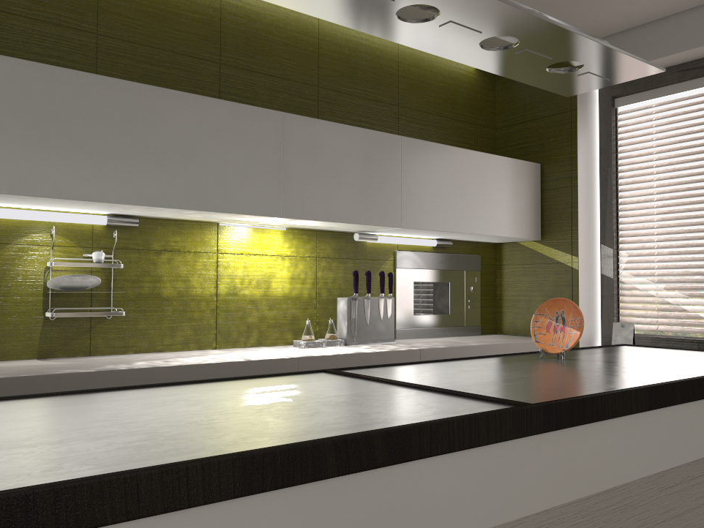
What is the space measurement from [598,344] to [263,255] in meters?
1.93

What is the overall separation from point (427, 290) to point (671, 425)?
2082 mm

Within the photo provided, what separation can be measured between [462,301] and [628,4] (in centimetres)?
171

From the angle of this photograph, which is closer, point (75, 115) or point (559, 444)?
point (559, 444)

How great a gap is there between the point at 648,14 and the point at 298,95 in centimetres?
171

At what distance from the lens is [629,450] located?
4.55 ft

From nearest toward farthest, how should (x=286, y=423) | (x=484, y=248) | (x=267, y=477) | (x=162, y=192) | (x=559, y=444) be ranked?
(x=267, y=477) < (x=286, y=423) < (x=559, y=444) < (x=162, y=192) < (x=484, y=248)

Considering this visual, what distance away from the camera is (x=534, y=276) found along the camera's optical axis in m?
3.70

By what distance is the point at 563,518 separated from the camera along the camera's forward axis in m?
1.58

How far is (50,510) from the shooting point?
2.23ft

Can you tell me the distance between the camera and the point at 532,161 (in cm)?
373

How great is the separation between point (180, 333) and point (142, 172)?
0.74 metres

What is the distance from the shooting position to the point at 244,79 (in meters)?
2.90

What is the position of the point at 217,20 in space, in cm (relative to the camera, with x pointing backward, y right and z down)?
(-282, -59, -106)

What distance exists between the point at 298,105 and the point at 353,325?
1070mm

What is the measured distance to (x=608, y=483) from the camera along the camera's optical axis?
1.33 m

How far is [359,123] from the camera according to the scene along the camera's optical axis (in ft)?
10.8

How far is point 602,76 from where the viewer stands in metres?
1.94

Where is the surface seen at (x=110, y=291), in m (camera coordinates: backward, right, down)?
(-2.51, -0.94, 0.11)

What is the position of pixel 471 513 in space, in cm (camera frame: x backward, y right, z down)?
(-108, 20, 41)

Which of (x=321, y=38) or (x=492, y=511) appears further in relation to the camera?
(x=321, y=38)

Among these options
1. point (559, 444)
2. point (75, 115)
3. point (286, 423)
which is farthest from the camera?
point (75, 115)

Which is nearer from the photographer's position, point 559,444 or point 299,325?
point 559,444
